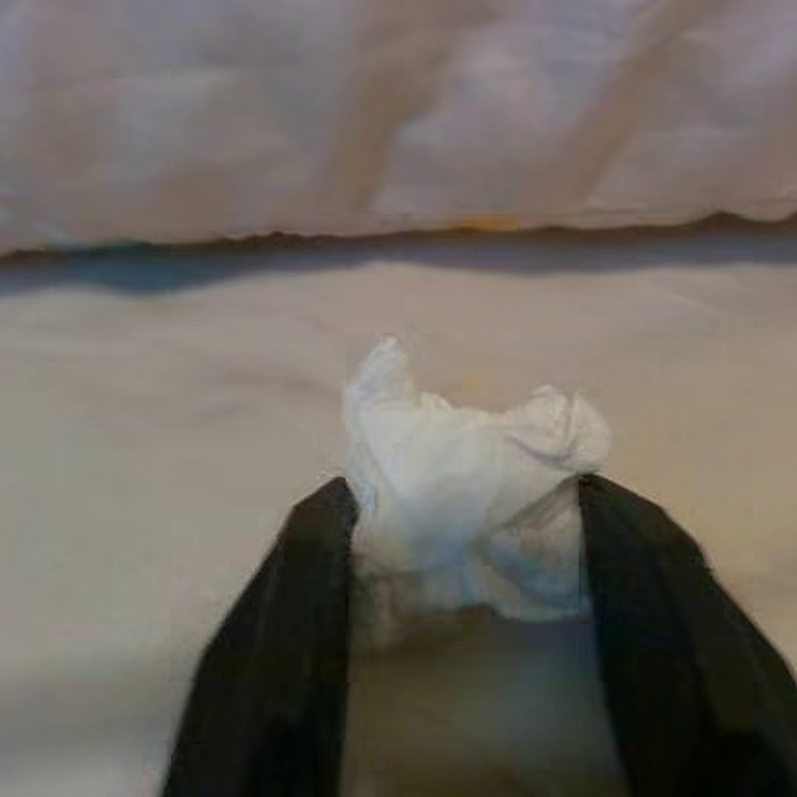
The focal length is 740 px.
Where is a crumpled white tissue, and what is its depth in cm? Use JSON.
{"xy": [464, 459], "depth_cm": 9.4}
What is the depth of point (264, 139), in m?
0.13
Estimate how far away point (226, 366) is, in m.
0.14
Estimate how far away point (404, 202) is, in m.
0.15
